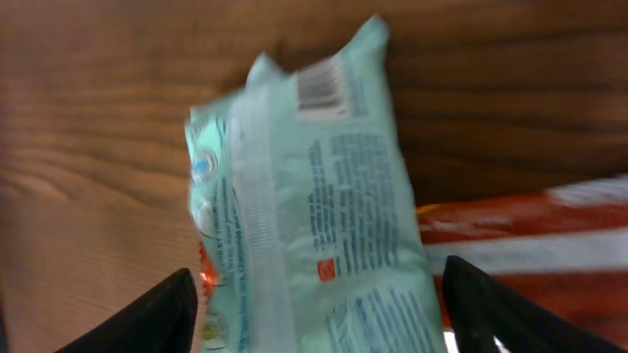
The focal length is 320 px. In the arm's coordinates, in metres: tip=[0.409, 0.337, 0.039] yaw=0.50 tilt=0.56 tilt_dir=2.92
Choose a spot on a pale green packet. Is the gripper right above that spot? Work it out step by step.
Pale green packet: pixel (326, 290)
Where the gripper would land: (310, 291)
Error right in the image ~ 0.010 m
Error up in the image ~ 0.007 m
Image right, in the arm's axes = (cos(yaw), sin(yaw)) = (cos(0.50), sin(0.50)) = (0.878, 0.479)
Image up, in the arm's axes = (-sin(yaw), cos(yaw)) = (-0.479, 0.878)
Move = error right * image right + error up * image up = 0.010 * (0.878, 0.479) + 0.007 * (-0.479, 0.878) = (0.005, 0.011) m
Goal = tip + move = (0.409, 0.337) + (0.005, 0.011) = (0.414, 0.348) m
Distance to move = sqrt(0.005**2 + 0.011**2) = 0.012 m
Lined up (within 0.02 m)? 0.012 < 0.02, so yes
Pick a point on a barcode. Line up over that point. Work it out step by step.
Barcode: pixel (321, 97)
Where the gripper would land: (310, 291)
Error right in the image ~ -0.001 m
Error up in the image ~ 0.059 m
Image right, in the arm's axes = (cos(yaw), sin(yaw)) = (cos(0.50), sin(0.50)) = (0.878, 0.479)
Image up, in the arm's axes = (-sin(yaw), cos(yaw)) = (-0.479, 0.878)
Move = error right * image right + error up * image up = -0.001 * (0.878, 0.479) + 0.059 * (-0.479, 0.878) = (-0.029, 0.051) m
Goal = tip + move = (0.409, 0.337) + (-0.029, 0.051) = (0.380, 0.388) m
Distance to move = sqrt((-0.029)**2 + 0.051**2) = 0.059 m
Already lined up (within 0.02 m)? 0.059 >= 0.02, so no
